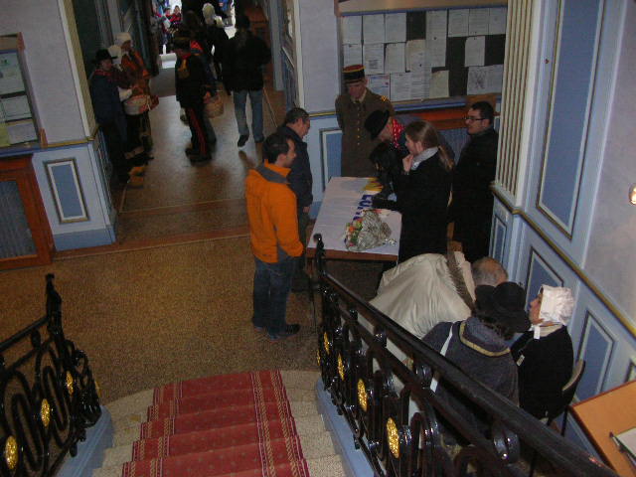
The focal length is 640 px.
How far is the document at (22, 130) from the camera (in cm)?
617.9
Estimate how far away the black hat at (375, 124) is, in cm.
566.1
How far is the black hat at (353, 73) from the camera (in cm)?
607.3
